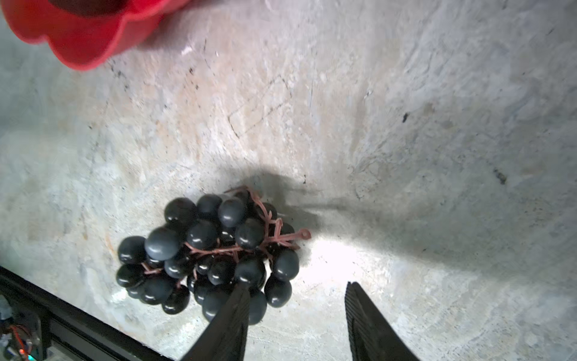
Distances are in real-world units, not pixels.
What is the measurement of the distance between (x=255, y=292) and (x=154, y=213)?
0.478 feet

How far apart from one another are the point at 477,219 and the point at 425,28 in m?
0.110

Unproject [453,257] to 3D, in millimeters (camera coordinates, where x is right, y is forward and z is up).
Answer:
(96, 124, -46)

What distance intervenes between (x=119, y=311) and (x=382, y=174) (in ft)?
1.031

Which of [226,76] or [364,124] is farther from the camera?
[226,76]

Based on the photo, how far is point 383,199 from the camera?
0.134 meters

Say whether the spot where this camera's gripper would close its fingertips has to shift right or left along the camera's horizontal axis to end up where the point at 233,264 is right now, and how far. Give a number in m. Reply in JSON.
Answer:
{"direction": "left", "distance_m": 0.039}

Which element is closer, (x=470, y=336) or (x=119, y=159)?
(x=470, y=336)

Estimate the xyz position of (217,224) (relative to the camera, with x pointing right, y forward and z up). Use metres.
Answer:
(-0.052, 0.133, -0.029)

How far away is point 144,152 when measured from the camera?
0.197m

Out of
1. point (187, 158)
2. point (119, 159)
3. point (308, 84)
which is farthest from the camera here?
point (119, 159)

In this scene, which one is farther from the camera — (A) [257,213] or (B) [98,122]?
(B) [98,122]

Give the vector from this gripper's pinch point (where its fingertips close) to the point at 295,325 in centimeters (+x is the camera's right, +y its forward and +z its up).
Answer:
(0.0, 6.8, -6.0)

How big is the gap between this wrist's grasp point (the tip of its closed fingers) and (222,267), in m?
0.055

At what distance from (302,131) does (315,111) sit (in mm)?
16

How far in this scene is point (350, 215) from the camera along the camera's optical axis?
141mm

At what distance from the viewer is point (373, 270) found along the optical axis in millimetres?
140

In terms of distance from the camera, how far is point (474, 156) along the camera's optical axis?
117 millimetres

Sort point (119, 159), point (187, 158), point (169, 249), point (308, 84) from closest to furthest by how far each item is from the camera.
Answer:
point (169, 249)
point (308, 84)
point (187, 158)
point (119, 159)

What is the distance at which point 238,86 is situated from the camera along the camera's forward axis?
15.9 centimetres

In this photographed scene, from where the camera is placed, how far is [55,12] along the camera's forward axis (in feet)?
0.564

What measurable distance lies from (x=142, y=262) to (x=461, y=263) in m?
0.214

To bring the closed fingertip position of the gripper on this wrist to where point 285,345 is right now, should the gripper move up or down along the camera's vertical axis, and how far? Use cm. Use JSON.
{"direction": "down", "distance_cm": 7.9}

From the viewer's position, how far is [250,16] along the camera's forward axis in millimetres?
151

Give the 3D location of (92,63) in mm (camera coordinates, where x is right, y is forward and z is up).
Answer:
(-137, 135, 72)

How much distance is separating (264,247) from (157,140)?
0.148m

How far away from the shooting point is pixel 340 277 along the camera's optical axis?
0.147 meters
